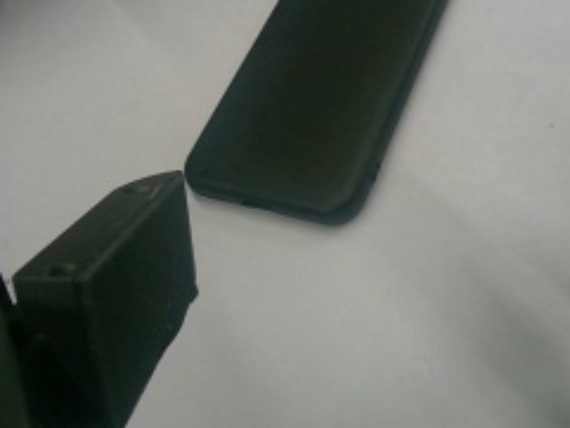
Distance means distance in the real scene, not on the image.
Length of the straight line joining the point at (325, 69) and the point at (225, 325)? Estimated: 10.3 centimeters.
Figure out whether the point at (39, 407) or the point at (434, 249) is nearer the camera. The point at (39, 407), it seems.
Compute the depth of the point at (225, 325) in camera coordinates. I'd say 17.7 centimeters.
Find the depth of the point at (289, 183). I'd say 18.1 centimeters.
